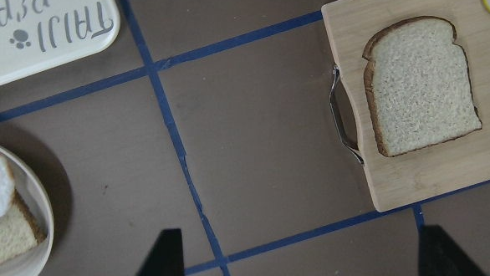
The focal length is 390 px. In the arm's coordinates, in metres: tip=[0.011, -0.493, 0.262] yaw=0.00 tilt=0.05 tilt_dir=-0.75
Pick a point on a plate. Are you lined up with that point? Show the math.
Plate: at (19, 271)
Spot straight below the gripper: (272, 114)
Gap right in the image ≈ -0.289 m
Gap up in the image ≈ -0.171 m
Image right, in the arm's axes = (cos(yaw), sin(yaw)) = (cos(0.00), sin(0.00)) = (1.000, 0.000)
Image up, in the arm's axes = (-sin(yaw), cos(yaw)) = (0.000, 1.000)
Move = gap right × image right + gap up × image up = -0.289 × (1.000, 0.000) + (-0.171) × (0.000, 1.000) = (-0.289, -0.171) m
New position = tip + move = (0.011, -0.493) + (-0.289, -0.171) = (-0.278, -0.664) m
Length of the move = √((-0.289)² + (-0.171)²) = 0.336 m
Lined up (within 0.02 m)? 0.336 ≥ 0.02, so no
